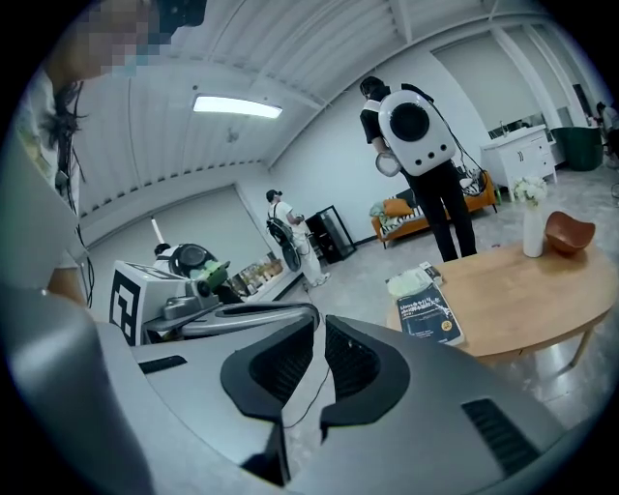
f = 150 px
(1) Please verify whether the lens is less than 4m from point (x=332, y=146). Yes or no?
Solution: yes
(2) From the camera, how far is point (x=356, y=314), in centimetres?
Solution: Looks like 130.6cm.
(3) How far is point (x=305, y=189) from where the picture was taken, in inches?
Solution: The depth is 122.6in.
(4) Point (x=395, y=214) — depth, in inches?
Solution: Point (x=395, y=214) sits about 74.4in away.
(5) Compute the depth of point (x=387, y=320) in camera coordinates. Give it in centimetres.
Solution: Estimated at 53.4cm.
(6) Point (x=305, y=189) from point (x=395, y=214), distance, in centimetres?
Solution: Estimated: 199.7cm.
